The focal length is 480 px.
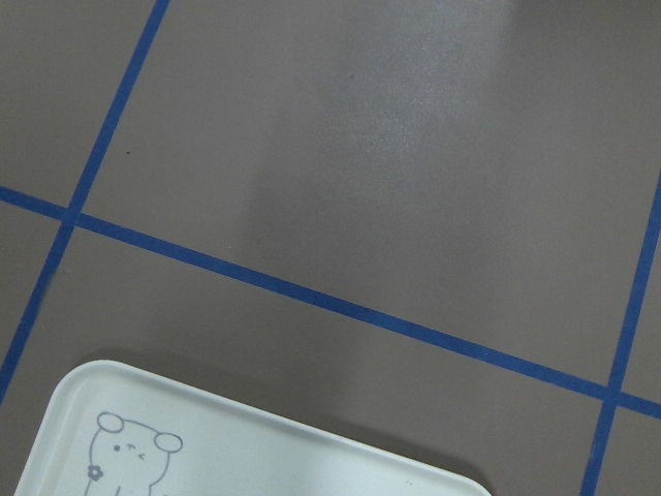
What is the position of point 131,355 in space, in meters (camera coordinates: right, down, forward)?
(-0.138, 0.076, 0.330)

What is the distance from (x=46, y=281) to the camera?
0.335 metres

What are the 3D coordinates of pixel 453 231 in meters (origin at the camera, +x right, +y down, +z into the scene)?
(0.090, -0.010, 0.347)

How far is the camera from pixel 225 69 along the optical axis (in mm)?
358

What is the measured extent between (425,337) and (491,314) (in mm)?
50

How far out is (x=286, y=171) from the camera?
34.9cm

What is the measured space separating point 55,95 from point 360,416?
32.2cm

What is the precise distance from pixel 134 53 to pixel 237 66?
0.078m

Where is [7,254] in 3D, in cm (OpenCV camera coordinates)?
(-22.9, 0.6, 33.6)

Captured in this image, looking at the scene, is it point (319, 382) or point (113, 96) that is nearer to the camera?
point (319, 382)

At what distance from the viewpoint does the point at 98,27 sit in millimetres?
360

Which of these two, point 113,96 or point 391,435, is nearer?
point 391,435

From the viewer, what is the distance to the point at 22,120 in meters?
0.349

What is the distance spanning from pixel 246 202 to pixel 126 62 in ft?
0.461

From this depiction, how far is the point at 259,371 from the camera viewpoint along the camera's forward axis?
33.1 centimetres

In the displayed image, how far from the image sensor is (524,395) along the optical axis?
0.334m

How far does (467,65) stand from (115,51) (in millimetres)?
266

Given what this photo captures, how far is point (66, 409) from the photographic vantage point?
12.60 inches

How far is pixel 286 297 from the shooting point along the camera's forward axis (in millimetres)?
338

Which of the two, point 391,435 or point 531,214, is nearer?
point 391,435

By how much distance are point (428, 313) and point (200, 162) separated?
0.197m
